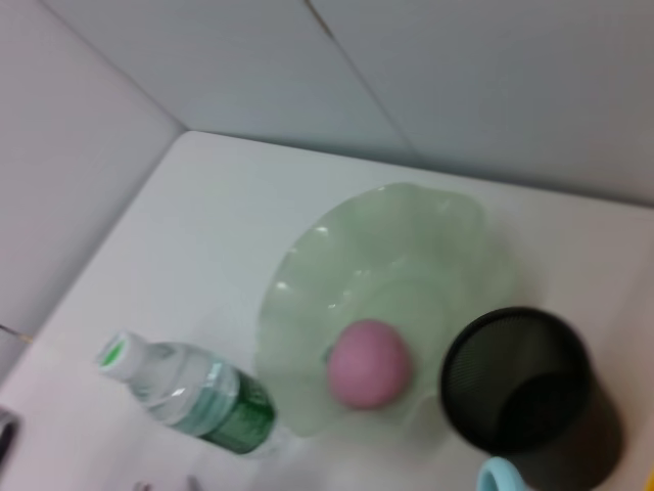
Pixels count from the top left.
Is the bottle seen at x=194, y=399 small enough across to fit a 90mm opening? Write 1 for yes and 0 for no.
1
